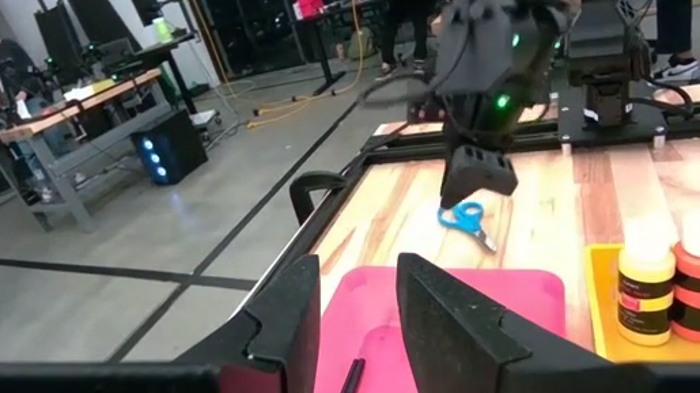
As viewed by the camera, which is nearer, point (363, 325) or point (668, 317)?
point (668, 317)

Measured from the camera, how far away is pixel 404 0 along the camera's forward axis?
3.85 m

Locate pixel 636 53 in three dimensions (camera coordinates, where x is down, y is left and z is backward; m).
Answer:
(-0.175, -0.351, -0.558)

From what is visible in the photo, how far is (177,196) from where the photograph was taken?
338.0 cm

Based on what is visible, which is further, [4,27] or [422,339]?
[4,27]

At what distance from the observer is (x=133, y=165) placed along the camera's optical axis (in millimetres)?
4077

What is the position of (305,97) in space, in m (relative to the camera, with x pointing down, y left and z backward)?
(-1.065, 0.488, -4.713)

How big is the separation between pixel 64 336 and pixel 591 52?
8.174 ft

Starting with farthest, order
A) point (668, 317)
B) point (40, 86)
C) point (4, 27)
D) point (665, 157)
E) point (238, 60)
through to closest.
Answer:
point (238, 60), point (4, 27), point (40, 86), point (665, 157), point (668, 317)

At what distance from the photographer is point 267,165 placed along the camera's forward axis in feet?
11.22

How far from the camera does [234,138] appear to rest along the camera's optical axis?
14.094ft

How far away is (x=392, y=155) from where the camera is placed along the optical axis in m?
0.77

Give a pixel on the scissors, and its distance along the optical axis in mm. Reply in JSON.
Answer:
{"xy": [469, 219], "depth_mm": 554}

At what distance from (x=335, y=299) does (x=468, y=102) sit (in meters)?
0.22

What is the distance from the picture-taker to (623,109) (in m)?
0.61

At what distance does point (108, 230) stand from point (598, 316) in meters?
3.45

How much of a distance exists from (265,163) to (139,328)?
5.569ft

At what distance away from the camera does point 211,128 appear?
15.032 feet
